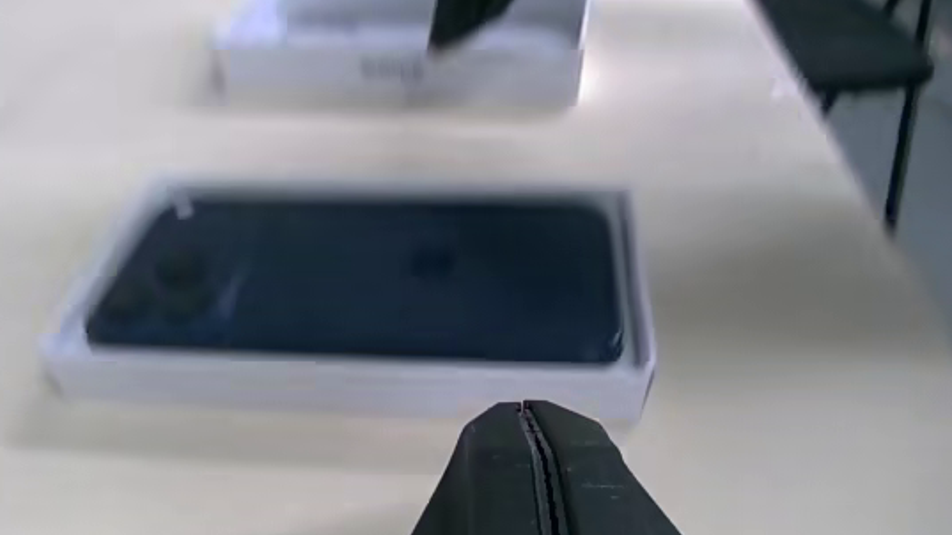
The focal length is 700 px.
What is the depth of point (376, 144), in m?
0.276
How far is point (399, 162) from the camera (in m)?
0.267
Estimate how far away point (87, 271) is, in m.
0.216
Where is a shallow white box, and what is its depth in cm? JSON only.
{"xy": [350, 379], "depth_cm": 18.7}
